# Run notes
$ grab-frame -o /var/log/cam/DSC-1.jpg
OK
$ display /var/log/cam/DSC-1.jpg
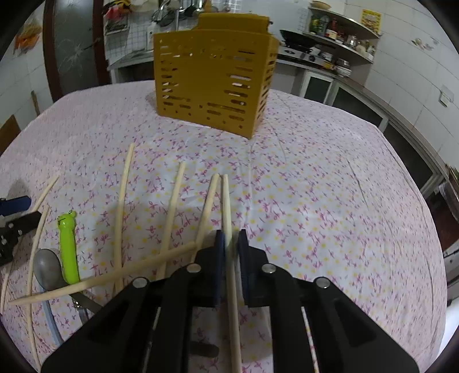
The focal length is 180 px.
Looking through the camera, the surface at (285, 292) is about six centimetres away.
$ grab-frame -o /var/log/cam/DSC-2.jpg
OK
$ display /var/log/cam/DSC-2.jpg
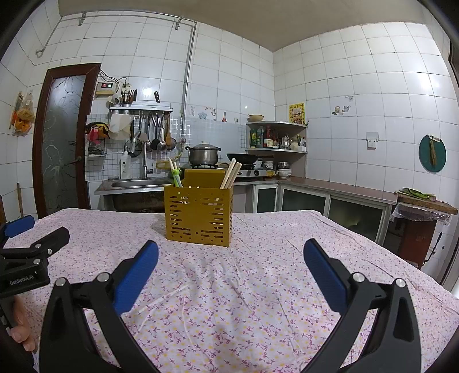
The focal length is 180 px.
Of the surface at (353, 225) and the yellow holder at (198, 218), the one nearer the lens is the yellow holder at (198, 218).
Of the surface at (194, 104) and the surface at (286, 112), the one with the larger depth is the surface at (286, 112).
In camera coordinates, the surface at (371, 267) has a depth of twenty-four centimetres.
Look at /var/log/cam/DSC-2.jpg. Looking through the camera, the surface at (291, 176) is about two hundred nine centimetres away.
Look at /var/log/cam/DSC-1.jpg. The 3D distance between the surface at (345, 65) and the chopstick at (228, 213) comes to one hundred ninety-eight centimetres.
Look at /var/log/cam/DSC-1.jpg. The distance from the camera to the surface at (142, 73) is seventy-five centimetres.
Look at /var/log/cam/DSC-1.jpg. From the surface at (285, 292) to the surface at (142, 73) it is one hundred ten centimetres.
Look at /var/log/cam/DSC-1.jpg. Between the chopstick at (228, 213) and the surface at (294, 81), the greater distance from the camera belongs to the surface at (294, 81).
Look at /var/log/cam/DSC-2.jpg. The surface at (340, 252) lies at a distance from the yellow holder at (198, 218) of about thirty-three centimetres.
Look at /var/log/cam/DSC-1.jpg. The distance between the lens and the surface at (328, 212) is fifteen centimetres.
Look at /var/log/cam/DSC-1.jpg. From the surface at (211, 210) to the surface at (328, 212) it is eleven centimetres.
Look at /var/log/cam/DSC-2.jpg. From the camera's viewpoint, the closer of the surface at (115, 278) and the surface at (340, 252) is the surface at (115, 278).
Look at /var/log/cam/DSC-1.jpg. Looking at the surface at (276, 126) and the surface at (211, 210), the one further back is the surface at (276, 126).
